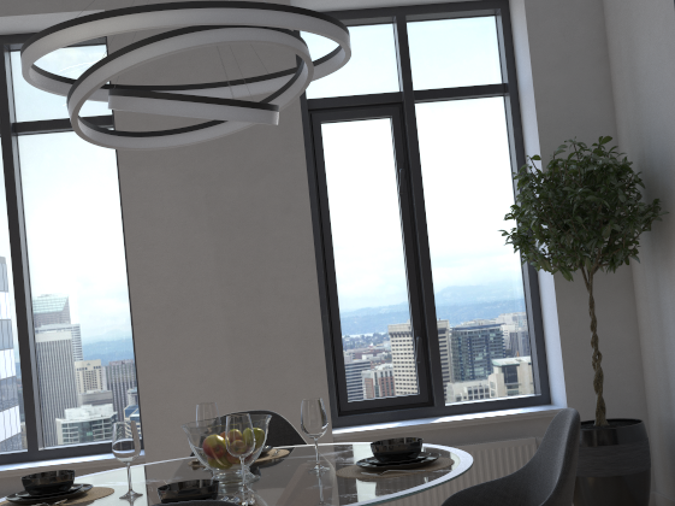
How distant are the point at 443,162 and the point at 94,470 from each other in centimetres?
265

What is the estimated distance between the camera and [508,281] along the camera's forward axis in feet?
20.7

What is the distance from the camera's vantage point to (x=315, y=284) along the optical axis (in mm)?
5785

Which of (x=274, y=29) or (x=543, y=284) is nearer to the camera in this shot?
(x=274, y=29)

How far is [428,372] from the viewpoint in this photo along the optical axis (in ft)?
20.5

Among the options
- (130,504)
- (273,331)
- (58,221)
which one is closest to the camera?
(130,504)

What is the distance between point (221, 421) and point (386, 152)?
126 inches

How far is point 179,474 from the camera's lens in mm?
3546

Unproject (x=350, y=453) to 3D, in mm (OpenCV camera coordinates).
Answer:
(45, 680, 3614)

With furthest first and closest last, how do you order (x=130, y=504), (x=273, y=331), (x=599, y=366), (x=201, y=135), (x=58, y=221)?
(x=58, y=221) > (x=273, y=331) > (x=599, y=366) > (x=201, y=135) > (x=130, y=504)

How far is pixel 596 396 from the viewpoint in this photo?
230 inches

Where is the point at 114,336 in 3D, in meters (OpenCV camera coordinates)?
(-1.28, 0.48, 6.17)

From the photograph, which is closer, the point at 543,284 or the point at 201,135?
the point at 201,135

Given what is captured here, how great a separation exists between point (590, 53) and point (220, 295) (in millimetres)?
2456

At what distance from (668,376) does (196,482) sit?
3.37 m

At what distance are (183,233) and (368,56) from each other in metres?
1.58

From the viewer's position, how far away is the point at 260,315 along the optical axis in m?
5.76

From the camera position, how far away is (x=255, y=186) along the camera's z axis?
5.80 meters

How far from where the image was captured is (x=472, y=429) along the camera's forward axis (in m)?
5.94

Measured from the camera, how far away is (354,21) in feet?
20.6

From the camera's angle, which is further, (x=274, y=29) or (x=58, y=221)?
(x=58, y=221)

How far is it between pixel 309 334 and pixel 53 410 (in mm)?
1575

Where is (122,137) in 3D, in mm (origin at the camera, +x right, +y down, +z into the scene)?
(-708, -378, 3543)
